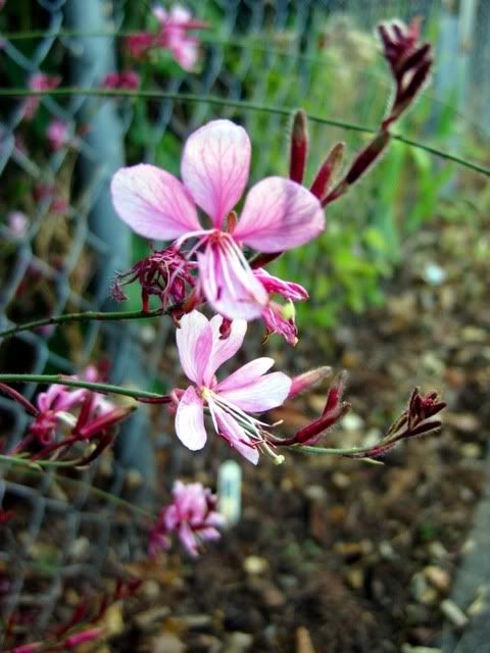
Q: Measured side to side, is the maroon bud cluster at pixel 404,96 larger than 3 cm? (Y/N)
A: N
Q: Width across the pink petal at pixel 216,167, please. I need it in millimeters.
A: 10 mm
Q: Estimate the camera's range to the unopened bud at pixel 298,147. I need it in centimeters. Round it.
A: 18 cm
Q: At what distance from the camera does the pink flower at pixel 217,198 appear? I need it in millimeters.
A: 178 mm
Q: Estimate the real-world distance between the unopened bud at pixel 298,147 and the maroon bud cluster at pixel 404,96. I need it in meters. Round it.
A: 0.02 m
